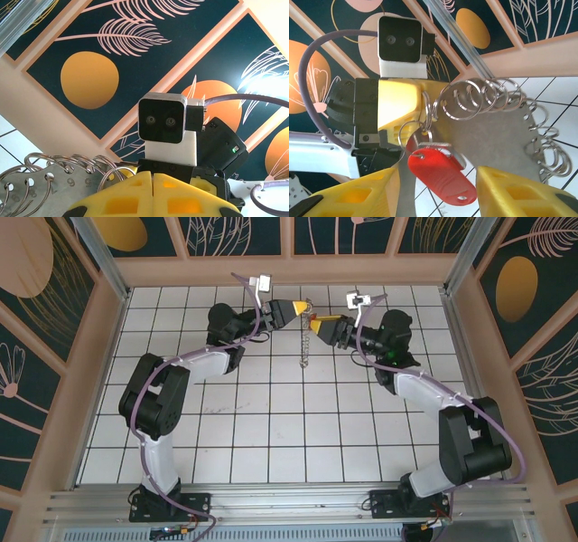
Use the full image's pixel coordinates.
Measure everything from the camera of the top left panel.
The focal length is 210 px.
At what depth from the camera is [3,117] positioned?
1.973 feet

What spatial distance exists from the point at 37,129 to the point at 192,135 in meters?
0.589

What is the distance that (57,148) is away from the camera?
664mm

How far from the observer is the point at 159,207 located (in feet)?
0.210

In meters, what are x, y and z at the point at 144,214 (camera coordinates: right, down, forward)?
(0.000, 0.030, 0.061)

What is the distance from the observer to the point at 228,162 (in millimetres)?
260

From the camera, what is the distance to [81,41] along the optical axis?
2.087ft

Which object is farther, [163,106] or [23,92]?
[23,92]

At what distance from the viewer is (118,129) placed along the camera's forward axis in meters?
0.687

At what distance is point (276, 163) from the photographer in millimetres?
732

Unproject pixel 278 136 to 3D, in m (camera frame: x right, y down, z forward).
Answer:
(0.463, 0.096, 0.714)

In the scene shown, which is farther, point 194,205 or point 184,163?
point 184,163

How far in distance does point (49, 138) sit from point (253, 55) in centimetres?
69.0

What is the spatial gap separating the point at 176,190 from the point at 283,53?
2.497 ft

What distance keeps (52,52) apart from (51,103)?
155 millimetres

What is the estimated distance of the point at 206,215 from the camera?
6.0 centimetres

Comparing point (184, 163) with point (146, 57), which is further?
point (146, 57)
